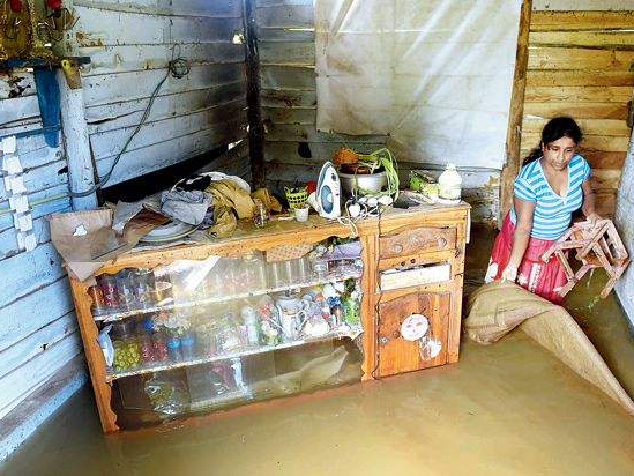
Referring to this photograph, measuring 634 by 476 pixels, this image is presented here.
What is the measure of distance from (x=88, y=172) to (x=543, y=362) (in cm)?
312

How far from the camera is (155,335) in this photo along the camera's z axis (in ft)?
10.1

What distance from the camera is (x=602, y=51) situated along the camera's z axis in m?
4.51

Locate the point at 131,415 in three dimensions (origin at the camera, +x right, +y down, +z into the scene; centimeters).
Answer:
(-110, 105, 317)

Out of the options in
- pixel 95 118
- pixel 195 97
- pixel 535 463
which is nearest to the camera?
pixel 535 463

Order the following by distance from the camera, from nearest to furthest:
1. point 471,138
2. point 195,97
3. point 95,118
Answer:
point 95,118
point 195,97
point 471,138

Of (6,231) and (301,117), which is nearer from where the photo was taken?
(6,231)

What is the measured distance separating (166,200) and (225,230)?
39 cm

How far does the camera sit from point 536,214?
3.49m

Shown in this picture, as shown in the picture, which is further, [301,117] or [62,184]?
[301,117]

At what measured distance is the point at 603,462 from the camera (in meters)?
2.67

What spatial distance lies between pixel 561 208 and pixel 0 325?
3.38 metres

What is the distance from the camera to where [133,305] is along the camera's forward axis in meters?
2.89

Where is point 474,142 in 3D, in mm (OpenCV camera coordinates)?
(1524, -924, 5051)

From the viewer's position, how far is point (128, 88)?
11.3ft

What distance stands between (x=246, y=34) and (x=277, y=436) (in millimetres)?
3777

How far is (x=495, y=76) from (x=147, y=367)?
12.5ft

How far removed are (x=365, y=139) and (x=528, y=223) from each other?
91.2 inches

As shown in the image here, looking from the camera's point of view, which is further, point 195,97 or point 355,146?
point 355,146

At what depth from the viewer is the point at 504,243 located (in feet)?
12.2

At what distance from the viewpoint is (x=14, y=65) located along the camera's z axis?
2567 millimetres

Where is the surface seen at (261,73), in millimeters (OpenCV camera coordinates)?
(-552, -1648, 5304)

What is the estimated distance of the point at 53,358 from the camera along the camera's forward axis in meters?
3.20
